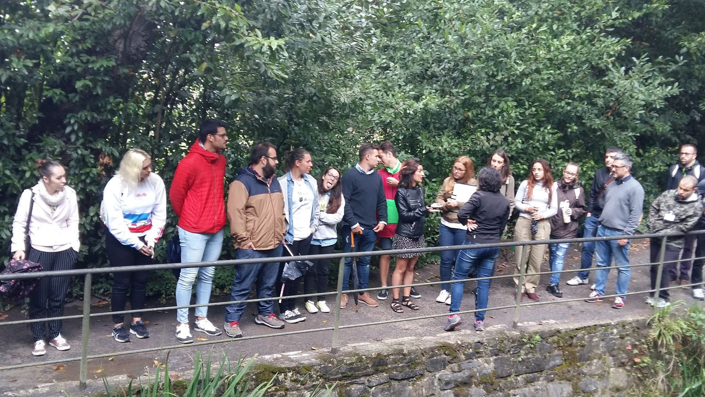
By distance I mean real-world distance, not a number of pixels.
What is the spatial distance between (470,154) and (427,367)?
3670 millimetres

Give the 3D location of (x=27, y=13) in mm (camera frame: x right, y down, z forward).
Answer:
(-2676, -1515, 5198)

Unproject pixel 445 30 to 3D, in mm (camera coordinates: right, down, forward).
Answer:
(1142, -2057, 7715)

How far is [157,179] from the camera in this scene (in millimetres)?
4937

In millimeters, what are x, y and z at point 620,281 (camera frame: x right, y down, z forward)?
(2798, 865, 6440)

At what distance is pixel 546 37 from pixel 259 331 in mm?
5145

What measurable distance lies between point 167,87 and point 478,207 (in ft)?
10.2

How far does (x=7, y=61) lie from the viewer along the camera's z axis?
4.90 meters

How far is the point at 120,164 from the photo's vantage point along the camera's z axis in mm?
4771

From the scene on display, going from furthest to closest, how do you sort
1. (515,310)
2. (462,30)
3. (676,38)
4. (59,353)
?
(676,38) > (462,30) > (515,310) > (59,353)

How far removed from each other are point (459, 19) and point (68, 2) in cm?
471

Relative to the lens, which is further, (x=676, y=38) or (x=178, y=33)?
(x=676, y=38)

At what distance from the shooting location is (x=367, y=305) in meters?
6.23

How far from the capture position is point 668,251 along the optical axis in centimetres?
671

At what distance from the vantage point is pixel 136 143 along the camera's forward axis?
5.83m

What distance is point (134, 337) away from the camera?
5.02 m

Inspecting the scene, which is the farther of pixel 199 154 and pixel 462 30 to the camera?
pixel 462 30

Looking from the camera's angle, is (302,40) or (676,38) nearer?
(302,40)

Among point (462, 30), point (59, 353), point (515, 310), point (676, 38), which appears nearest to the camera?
point (59, 353)

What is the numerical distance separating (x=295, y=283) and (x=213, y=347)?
1142 mm

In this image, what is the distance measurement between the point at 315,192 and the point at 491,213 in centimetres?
159

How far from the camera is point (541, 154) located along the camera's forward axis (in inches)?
323

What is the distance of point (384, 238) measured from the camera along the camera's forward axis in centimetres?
633
